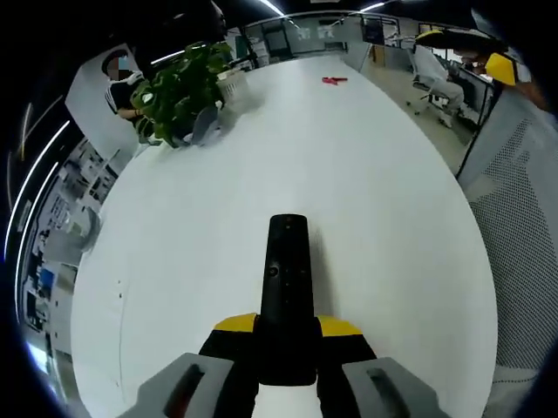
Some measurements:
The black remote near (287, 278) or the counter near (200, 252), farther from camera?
The counter.
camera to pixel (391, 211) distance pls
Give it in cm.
19.8 centimetres.
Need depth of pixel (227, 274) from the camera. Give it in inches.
8.1 inches.
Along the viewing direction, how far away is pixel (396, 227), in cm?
18.6 centimetres.
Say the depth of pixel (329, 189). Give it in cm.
23.7 centimetres.
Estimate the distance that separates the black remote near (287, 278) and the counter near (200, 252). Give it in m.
0.162 metres.
